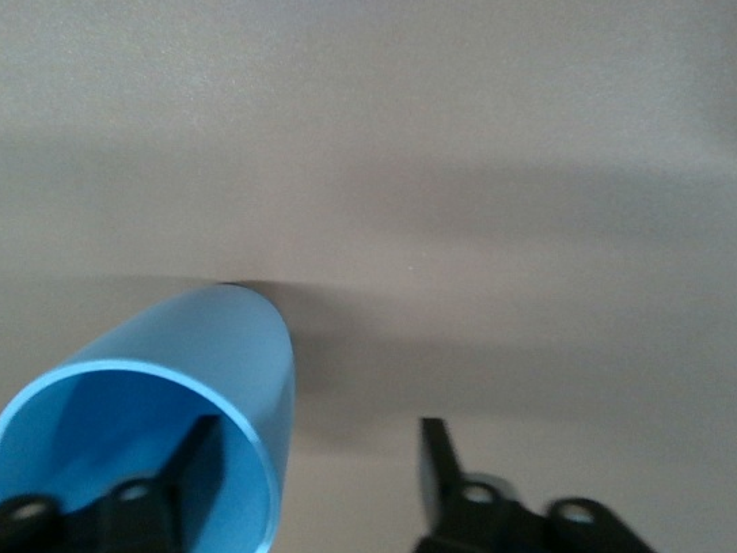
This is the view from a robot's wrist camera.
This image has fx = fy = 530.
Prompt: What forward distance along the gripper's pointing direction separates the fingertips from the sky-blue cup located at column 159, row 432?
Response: approx. 4.1 cm

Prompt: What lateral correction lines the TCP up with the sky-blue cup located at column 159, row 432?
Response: left: 6.8 cm

